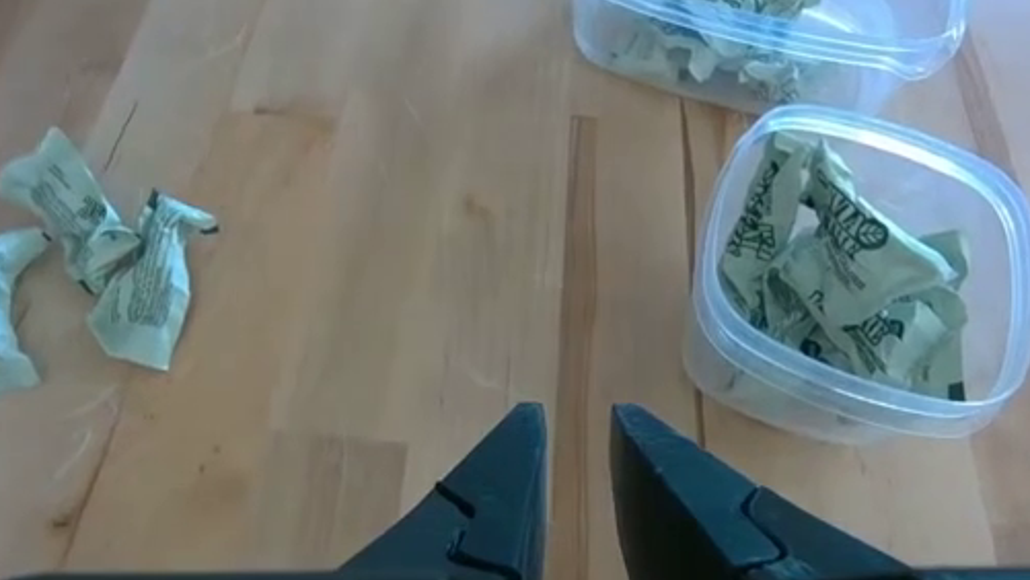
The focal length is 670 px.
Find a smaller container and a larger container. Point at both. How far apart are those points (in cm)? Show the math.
Smaller container: at (928, 184), depth ≈ 18.8 cm
Larger container: at (868, 42), depth ≈ 22.4 cm
Difference in the image plane ≈ 5.6 cm
Depth difference = 22.4 − 18.8 = 3.6 cm
Straight-line distance = √(difference in the image plane² + depth difference²) = √(5.6² + 3.6²) = 6.7 cm
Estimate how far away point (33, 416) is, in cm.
19.7
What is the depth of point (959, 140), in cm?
26.5
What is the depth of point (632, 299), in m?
0.23
